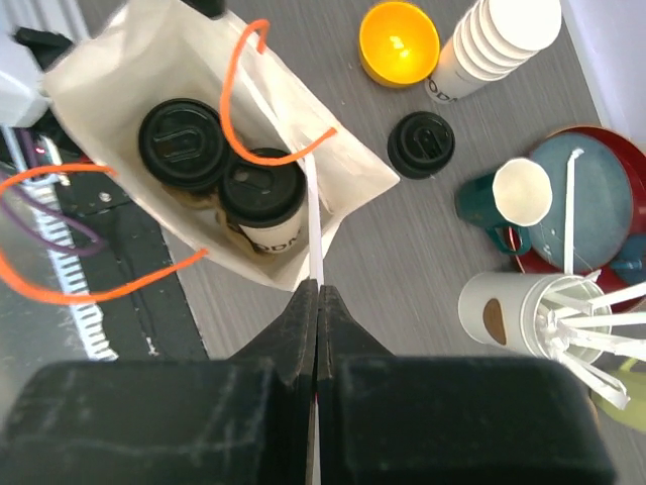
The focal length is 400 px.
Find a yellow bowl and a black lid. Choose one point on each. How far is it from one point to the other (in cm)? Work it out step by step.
Yellow bowl: pixel (398, 34), depth ≈ 54.7 cm
Black lid: pixel (422, 138), depth ≈ 53.4 cm
Difference in the image plane ≈ 15.2 cm
Depth difference = 54.7 − 53.4 = 1.3 cm
Distance = √(difference in the image plane² + depth difference²) = √(15.2² + 1.3²) = 15.3 cm
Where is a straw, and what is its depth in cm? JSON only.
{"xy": [568, 239], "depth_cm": 58.5}
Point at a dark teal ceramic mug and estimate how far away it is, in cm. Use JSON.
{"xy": [508, 197], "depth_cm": 49.9}
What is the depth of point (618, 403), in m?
0.380
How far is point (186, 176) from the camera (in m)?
0.369
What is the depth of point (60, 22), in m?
0.484
